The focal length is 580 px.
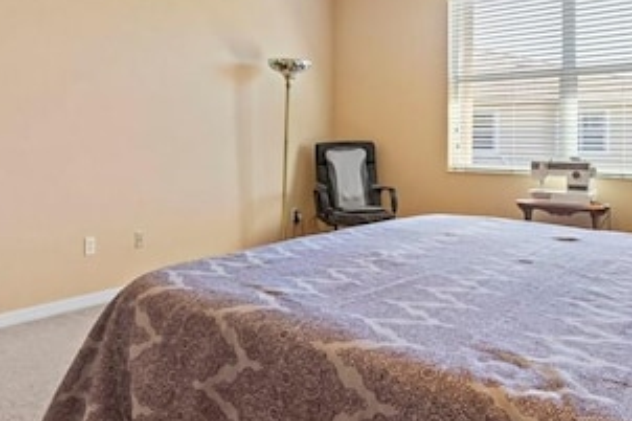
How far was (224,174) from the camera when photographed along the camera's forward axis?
436cm

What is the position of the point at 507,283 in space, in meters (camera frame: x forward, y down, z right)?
(1.62, 0.18, 0.50)

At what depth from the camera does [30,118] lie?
10.3ft

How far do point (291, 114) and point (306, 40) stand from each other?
2.28ft

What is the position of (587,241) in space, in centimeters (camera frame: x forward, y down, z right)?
(232, 10, 101)

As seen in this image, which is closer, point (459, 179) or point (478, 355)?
point (478, 355)

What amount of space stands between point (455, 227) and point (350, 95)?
9.55 ft

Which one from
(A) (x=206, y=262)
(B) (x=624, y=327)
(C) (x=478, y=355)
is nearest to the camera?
(C) (x=478, y=355)

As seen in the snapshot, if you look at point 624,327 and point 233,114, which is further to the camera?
point 233,114

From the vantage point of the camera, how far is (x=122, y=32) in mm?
3544

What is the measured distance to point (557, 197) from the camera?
155 inches

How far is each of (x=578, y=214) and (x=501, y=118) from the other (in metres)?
0.92

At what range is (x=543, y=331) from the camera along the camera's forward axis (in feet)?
4.08

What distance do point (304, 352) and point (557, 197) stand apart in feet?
10.5

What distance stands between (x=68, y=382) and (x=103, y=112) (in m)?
2.31

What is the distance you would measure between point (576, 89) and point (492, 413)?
3743mm

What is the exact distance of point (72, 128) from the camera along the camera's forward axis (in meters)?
3.35

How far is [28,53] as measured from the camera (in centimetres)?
309

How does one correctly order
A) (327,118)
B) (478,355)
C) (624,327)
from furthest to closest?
(327,118)
(624,327)
(478,355)

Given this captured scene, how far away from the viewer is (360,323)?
4.07ft

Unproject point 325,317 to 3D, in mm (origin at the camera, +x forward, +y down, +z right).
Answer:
(1271, 219, 13)

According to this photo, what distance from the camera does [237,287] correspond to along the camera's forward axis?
145 cm

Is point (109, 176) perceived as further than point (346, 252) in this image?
Yes
